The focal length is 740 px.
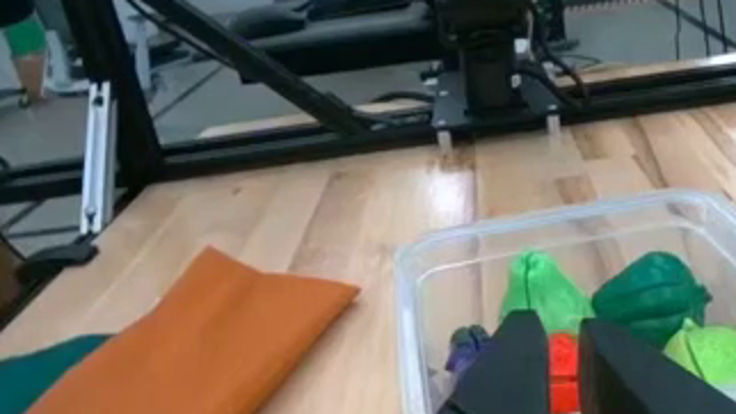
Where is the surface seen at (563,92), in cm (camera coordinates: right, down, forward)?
(20.1, -11.7, 74.2)

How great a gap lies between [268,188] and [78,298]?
8.04 inches

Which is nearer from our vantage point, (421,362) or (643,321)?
(421,362)

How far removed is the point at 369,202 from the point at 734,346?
15.14 inches

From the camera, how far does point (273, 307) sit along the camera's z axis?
0.46 m

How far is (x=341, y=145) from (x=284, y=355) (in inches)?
14.69

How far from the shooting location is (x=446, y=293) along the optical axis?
390 millimetres

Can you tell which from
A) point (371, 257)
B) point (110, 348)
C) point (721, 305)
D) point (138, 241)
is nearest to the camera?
point (721, 305)

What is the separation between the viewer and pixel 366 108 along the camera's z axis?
36.20 inches

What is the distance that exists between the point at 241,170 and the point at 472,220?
0.30 meters

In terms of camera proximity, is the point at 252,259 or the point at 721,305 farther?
the point at 252,259

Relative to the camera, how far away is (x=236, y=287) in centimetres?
48.6

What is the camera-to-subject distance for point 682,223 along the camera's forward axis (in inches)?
14.17

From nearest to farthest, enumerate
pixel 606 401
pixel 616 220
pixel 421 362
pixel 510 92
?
pixel 606 401
pixel 421 362
pixel 616 220
pixel 510 92

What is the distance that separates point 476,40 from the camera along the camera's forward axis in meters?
0.70

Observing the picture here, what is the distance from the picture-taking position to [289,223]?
2.060ft

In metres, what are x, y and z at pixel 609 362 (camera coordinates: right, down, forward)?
(0.029, 0.019, 0.085)

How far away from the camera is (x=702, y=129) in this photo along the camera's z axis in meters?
0.64

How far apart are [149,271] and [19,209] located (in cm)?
31.6

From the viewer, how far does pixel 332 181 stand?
27.39 inches

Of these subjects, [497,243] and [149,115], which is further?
[149,115]

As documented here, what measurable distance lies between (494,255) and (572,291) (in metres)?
0.05

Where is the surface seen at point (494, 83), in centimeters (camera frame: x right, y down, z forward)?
(12.6, -12.0, 71.9)
